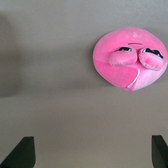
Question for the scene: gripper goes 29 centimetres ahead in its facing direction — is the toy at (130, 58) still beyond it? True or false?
False.
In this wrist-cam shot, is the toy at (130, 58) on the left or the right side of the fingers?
Right.
